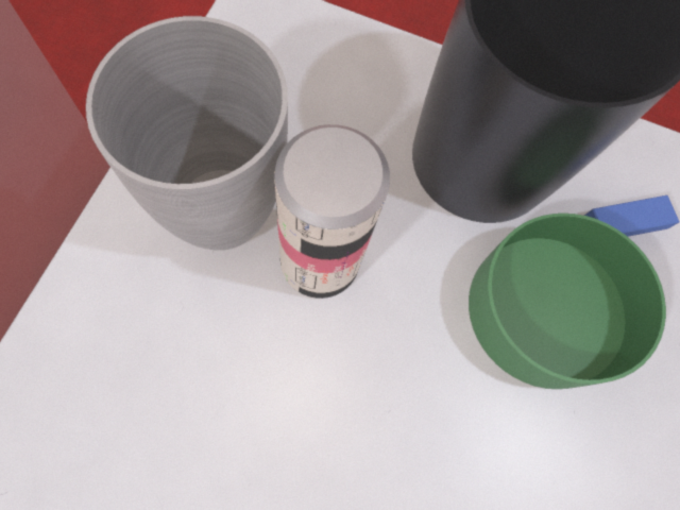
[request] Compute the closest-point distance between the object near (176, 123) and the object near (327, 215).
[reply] ~0.4 centimeters
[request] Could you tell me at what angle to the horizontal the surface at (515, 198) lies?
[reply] ~87°
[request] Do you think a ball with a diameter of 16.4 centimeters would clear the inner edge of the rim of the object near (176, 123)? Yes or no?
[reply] no
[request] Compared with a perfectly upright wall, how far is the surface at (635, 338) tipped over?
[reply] ~1°
